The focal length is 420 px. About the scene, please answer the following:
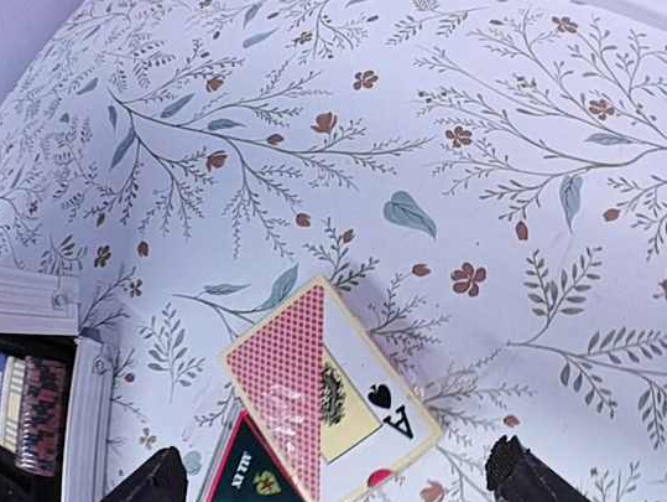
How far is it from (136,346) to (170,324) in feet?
0.093

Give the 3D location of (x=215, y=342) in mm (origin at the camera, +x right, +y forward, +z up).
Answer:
(-63, 217, -49)

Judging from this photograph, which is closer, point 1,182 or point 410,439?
point 410,439

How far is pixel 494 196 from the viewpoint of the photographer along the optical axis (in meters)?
0.203

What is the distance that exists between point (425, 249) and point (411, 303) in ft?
0.090

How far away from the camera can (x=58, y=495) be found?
188 millimetres

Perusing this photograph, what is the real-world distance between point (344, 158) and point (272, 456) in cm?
16.3

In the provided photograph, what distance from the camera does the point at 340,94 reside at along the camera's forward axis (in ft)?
0.830

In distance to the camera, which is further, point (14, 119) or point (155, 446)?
point (14, 119)

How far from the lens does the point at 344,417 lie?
16.6 cm

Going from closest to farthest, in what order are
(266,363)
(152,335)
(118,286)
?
(266,363) → (152,335) → (118,286)

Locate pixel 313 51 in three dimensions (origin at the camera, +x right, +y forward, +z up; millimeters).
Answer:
(-14, 275, 140)

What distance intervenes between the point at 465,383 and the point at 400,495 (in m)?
0.059

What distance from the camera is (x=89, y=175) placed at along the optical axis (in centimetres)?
30.1

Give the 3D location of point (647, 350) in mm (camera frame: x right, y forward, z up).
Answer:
(146, 155, -46)

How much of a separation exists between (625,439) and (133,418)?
0.258 meters

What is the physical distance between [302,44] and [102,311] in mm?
232

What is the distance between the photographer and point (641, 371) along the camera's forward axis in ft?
0.503

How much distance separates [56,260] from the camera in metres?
0.278

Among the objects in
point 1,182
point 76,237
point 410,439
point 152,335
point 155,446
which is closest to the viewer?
point 410,439

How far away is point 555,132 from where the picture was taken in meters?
0.206

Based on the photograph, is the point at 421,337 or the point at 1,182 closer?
the point at 421,337

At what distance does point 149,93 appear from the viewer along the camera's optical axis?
314 mm
